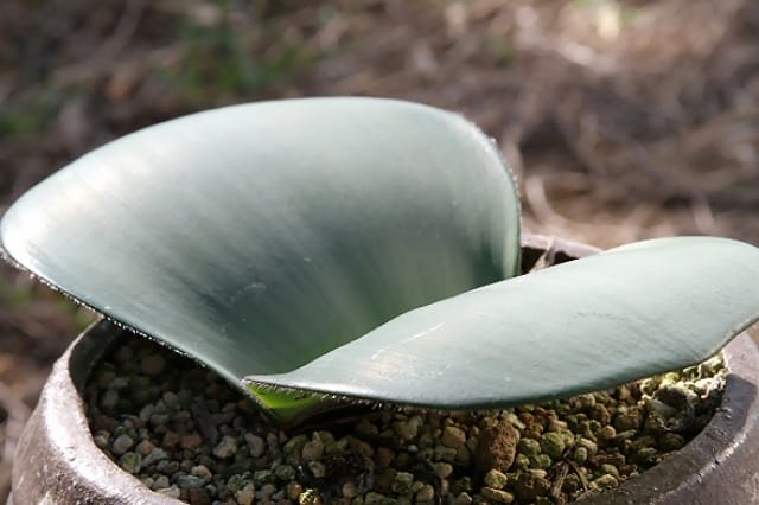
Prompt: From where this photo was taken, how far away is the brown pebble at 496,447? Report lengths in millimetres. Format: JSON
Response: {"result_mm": 298}

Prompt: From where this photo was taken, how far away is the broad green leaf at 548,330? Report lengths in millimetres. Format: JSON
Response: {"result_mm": 241}

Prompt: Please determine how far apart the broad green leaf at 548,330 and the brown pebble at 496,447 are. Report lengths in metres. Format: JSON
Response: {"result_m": 0.062}

